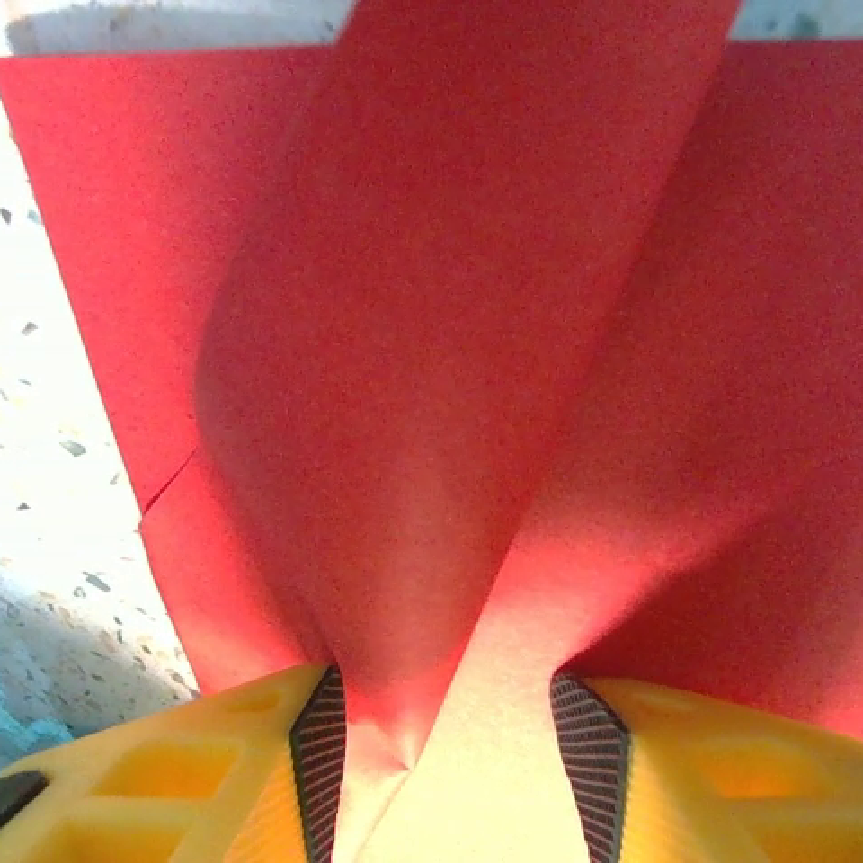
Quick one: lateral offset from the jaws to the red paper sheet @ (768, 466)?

Best guess: 2.8 centimeters to the right.

